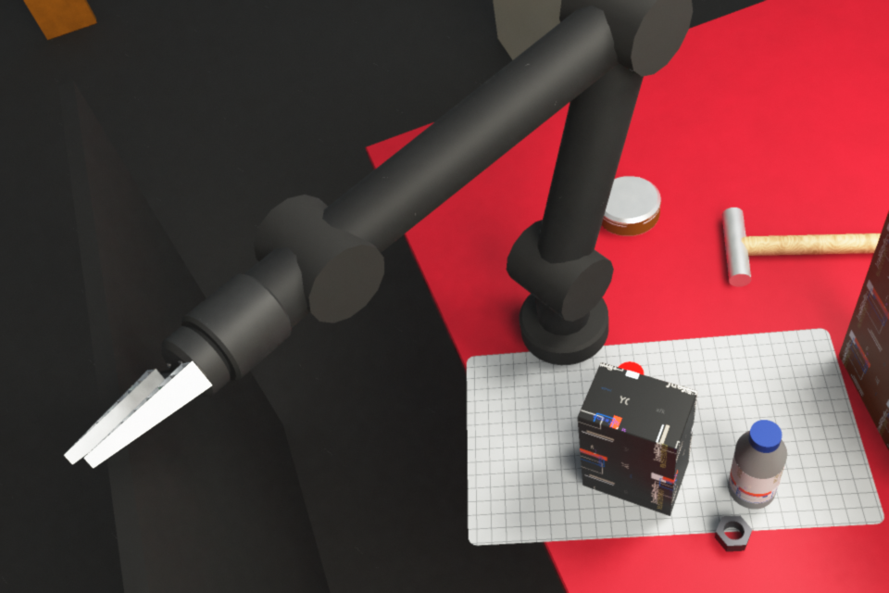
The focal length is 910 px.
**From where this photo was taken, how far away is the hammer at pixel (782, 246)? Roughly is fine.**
Roughly 45 inches.

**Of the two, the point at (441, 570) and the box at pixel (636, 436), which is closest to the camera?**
It looks like the box at pixel (636, 436) is nearer.

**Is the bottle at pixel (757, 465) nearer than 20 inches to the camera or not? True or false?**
false

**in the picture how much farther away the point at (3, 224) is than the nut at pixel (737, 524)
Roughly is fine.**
Approximately 57 inches.

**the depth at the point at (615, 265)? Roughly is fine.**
Its depth is about 47 inches.

